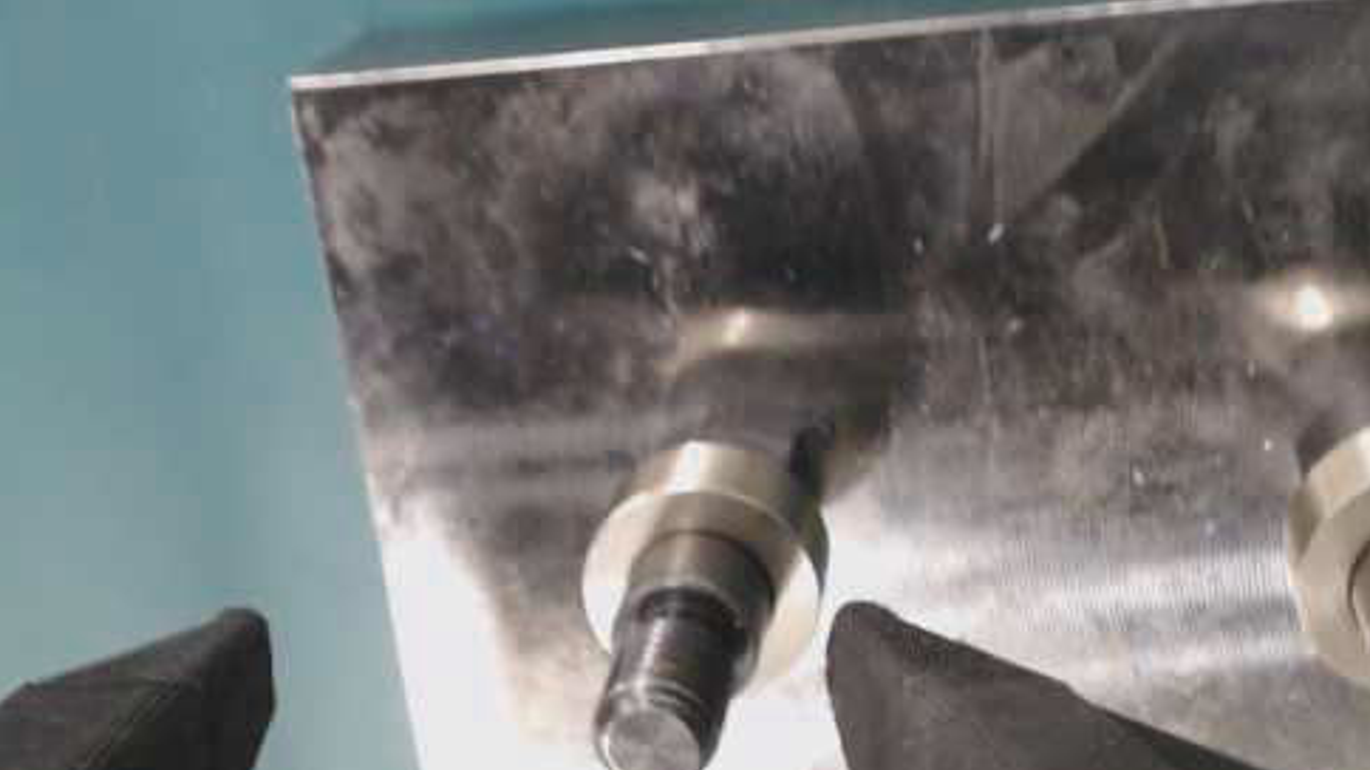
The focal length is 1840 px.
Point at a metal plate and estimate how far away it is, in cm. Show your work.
Pixel: (1031, 253)
Opposite edges: (362, 411), (1299, 406)
Size in pixels = sqrt((1299 - 362)^2 + (411 - 406)^2) = 937 px
Real size ≈ 10.2 cm
Distance from the camera = focal length * real size / size in pixels = 1840 * 10.2 / 937 = 20.0 cm
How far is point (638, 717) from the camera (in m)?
0.163
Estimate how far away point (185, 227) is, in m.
0.235
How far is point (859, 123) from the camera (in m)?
0.186
